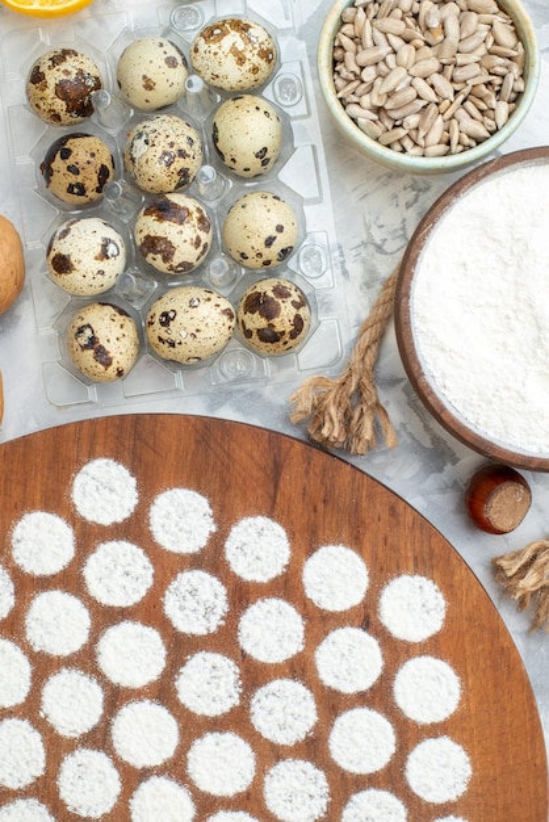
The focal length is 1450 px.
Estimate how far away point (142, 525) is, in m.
0.509
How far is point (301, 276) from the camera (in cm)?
53.4
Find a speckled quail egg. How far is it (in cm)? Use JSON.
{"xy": [189, 324], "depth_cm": 50.3}
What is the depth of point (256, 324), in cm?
50.6
